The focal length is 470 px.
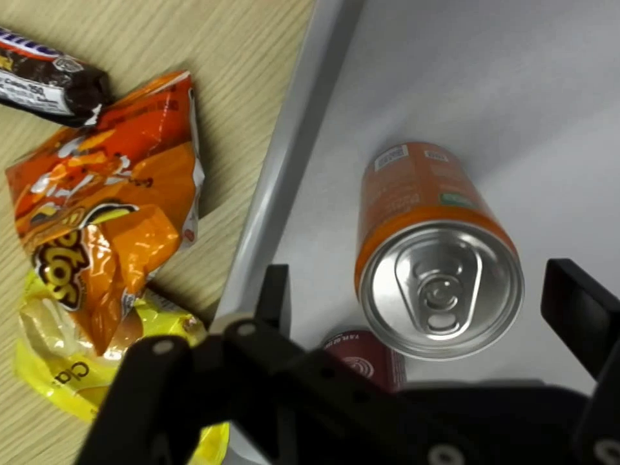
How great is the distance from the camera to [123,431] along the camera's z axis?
0.083m

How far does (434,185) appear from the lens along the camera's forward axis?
0.172 meters

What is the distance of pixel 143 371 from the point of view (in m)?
0.099

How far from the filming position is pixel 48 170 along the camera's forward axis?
234mm

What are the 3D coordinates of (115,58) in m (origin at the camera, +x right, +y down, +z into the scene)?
(-0.099, -0.089, 0.243)

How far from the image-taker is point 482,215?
15.1 cm

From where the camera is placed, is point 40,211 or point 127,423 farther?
point 40,211

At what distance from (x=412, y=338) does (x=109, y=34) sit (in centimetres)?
20.6

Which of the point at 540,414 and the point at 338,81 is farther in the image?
the point at 338,81

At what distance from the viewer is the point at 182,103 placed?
231mm

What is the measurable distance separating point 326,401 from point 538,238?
20.9cm

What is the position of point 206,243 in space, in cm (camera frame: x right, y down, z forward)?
(-6.0, 0.6, 28.0)

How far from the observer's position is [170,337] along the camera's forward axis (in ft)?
0.365

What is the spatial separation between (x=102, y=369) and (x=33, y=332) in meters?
0.043

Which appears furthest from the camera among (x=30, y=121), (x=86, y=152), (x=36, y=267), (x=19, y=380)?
(x=19, y=380)

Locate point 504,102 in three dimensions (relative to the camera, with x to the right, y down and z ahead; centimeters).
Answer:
(9.5, -6.4, 22.6)

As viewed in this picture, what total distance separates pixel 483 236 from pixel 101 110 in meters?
0.192

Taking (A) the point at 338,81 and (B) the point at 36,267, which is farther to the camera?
(A) the point at 338,81

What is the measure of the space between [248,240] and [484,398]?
181 millimetres

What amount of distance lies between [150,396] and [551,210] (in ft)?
0.735

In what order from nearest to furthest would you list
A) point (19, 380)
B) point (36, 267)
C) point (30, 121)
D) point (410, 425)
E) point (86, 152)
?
1. point (410, 425)
2. point (36, 267)
3. point (86, 152)
4. point (30, 121)
5. point (19, 380)

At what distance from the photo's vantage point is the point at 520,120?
22.8 centimetres

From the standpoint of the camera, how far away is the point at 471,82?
22.4 cm
